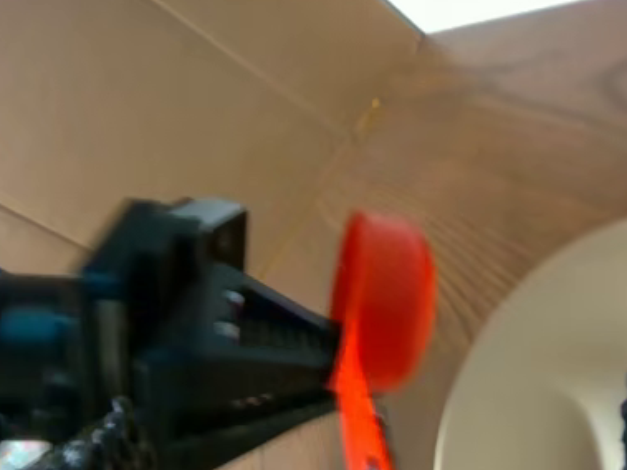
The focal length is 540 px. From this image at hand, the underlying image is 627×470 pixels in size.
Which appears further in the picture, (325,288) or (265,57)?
(265,57)

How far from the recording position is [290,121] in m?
0.898

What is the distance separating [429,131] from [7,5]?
2.010 feet

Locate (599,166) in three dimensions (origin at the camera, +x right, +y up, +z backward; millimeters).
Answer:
(213, 51, -379)

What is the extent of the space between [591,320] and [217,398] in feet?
0.546

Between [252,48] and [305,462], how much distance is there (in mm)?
620

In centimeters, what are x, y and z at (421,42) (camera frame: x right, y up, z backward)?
(18.2, 32.3, -89.0)

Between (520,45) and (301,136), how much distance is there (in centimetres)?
41.0

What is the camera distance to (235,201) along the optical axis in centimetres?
91.1

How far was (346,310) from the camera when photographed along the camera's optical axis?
0.173 metres

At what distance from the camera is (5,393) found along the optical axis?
0.165 meters

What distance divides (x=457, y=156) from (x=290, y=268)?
0.360 meters

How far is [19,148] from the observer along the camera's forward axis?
2.757 feet

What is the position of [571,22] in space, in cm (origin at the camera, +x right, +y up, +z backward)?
(26.2, 21.6, -52.1)

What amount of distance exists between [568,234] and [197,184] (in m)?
0.643

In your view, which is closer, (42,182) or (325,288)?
(325,288)

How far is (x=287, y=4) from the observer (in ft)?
2.791

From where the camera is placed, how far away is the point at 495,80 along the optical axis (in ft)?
1.956

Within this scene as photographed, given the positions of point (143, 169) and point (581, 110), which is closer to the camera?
point (581, 110)

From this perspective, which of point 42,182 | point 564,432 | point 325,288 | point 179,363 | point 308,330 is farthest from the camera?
point 42,182

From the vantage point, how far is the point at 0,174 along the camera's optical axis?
33.30 inches

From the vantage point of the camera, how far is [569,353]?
0.237m

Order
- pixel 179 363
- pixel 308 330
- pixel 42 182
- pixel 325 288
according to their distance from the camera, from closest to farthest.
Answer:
1. pixel 179 363
2. pixel 308 330
3. pixel 325 288
4. pixel 42 182
